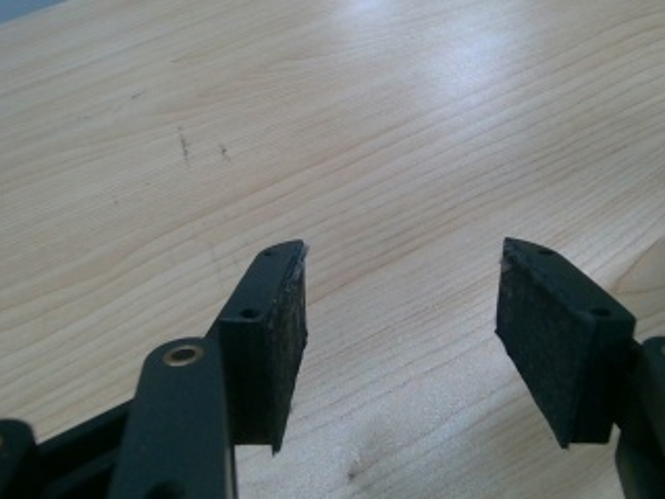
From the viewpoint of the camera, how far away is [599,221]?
18.1cm

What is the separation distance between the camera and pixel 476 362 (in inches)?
6.19

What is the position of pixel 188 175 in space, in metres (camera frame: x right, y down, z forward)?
(-0.077, -0.040, 0.246)

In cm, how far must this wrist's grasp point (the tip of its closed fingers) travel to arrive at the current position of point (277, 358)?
4.2

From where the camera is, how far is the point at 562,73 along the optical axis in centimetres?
23.8

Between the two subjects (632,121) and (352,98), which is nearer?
(632,121)

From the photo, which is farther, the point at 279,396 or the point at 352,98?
the point at 352,98

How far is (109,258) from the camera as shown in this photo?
22.2 centimetres

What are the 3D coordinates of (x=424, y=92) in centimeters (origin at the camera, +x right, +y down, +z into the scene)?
(5.2, -8.8, 25.0)

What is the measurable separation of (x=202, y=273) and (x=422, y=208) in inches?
4.06

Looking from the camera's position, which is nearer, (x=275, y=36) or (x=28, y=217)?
(x=28, y=217)

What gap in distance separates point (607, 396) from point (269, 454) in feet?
0.378

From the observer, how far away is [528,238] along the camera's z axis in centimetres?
18.3

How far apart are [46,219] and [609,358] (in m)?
0.268

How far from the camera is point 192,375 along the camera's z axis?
2.61 inches

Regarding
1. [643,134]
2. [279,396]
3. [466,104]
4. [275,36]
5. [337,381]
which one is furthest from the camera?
[275,36]

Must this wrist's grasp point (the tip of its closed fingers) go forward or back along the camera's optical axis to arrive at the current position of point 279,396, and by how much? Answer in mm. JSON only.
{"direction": "back", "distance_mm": 30}

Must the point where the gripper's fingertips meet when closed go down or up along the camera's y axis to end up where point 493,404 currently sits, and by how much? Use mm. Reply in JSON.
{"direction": "down", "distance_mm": 46}

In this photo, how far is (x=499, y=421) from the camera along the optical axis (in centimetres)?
14.5

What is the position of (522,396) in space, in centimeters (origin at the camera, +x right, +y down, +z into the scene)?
(6.4, 4.9, 14.8)

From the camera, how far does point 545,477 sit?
5.23 inches

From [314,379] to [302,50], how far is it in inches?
8.81

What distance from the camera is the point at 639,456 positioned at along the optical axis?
6.3cm

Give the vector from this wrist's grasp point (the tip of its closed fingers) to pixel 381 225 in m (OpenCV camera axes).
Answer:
(0.006, -0.017, 0.090)

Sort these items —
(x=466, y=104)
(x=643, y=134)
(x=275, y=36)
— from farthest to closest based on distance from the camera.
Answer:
(x=275, y=36)
(x=466, y=104)
(x=643, y=134)

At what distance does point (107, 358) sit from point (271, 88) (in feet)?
0.589

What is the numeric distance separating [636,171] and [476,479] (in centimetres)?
14.9
